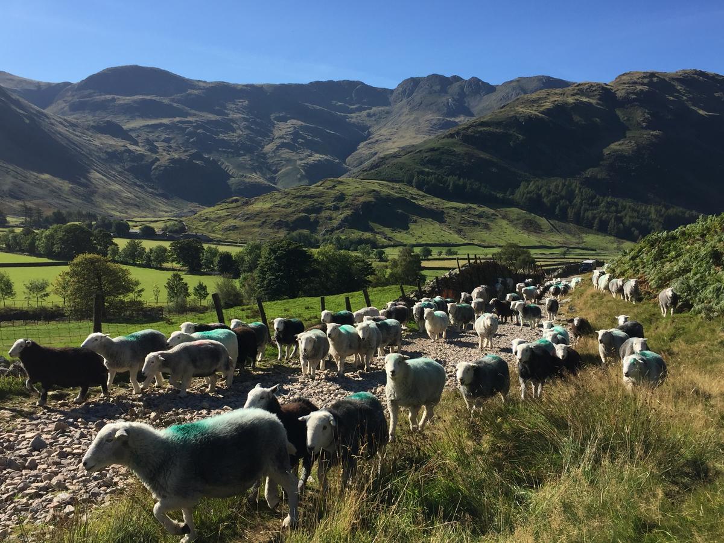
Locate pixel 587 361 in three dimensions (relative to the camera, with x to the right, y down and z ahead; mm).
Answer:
(7757, 3096, 15102)

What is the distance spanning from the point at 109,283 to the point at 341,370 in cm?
4664

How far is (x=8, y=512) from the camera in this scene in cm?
635

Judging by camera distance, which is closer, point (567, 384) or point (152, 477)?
point (152, 477)

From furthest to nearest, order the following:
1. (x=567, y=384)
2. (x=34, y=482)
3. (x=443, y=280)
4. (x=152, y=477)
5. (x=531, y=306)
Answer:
1. (x=443, y=280)
2. (x=531, y=306)
3. (x=567, y=384)
4. (x=34, y=482)
5. (x=152, y=477)

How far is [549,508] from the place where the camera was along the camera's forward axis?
5188mm

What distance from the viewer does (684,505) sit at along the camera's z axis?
5141mm

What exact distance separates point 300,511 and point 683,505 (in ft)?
15.4

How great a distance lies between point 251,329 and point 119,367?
477 cm

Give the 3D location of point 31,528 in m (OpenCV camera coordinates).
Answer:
(-4.42, 3.43, 5.88)

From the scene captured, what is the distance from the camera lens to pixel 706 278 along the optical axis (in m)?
19.8

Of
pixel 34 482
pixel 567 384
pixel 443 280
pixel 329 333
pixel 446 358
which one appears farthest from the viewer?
pixel 443 280

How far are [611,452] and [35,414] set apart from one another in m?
11.9

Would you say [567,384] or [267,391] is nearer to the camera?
[267,391]

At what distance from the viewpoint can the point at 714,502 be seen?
495cm

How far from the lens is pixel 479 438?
712 centimetres

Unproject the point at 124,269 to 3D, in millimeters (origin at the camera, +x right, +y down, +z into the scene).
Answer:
(-30830, -196, 57125)

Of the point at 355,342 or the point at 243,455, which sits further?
the point at 355,342

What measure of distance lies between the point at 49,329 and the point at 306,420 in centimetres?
2967

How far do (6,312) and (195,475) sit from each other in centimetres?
5313

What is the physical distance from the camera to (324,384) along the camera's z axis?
1433 centimetres

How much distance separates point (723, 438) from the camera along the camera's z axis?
6.77m

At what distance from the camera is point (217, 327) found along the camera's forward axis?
57.8 feet
